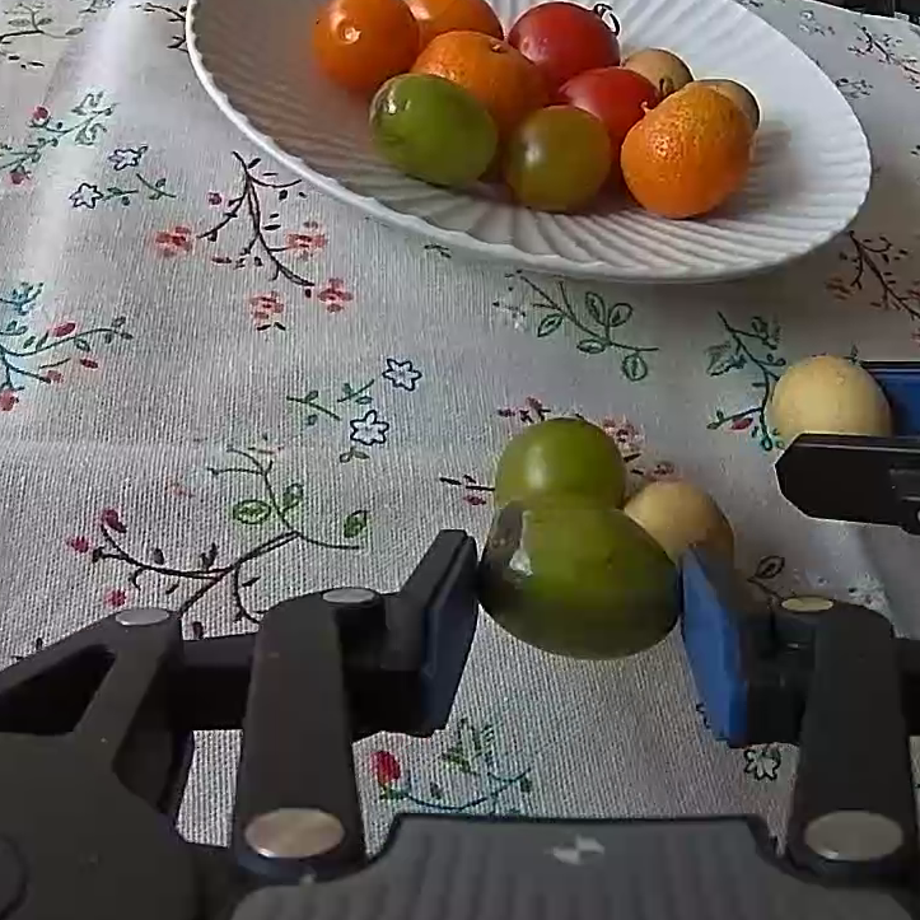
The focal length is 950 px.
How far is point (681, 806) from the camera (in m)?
0.165
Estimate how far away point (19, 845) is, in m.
0.051
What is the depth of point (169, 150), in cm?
25.1
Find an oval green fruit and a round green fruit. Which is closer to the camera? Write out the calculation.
Oval green fruit: at (580, 574), depth ≈ 14.2 cm
Round green fruit: at (561, 466), depth ≈ 19.0 cm
Comparison: 14.2 < 19.0
Answer: oval green fruit
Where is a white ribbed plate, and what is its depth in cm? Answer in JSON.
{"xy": [809, 222], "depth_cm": 25.1}
